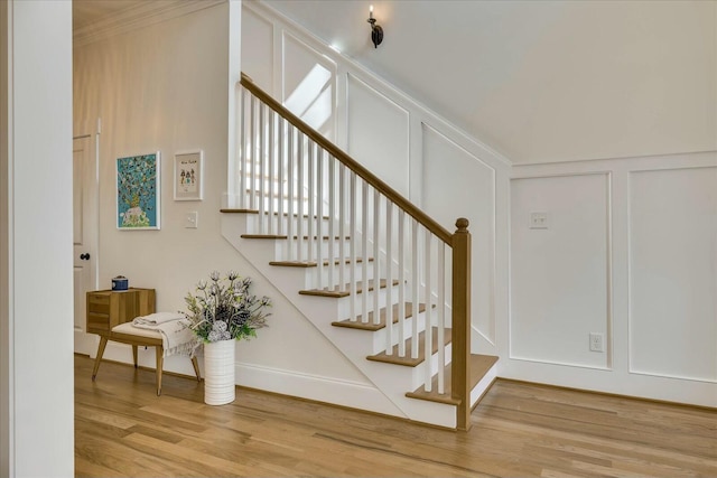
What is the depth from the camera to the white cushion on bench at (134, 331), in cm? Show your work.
Edge pixels: (112, 328), (162, 336)
Actual size across the view ≈ 34.3 cm
Apparent size = √((162 − 112)² + (336 − 328)²) = 51 px
Focal length ≈ 440 px
Depth = focal length × actual size ÷ apparent size = 440 × 34.3 ÷ 51 = 295.9 cm
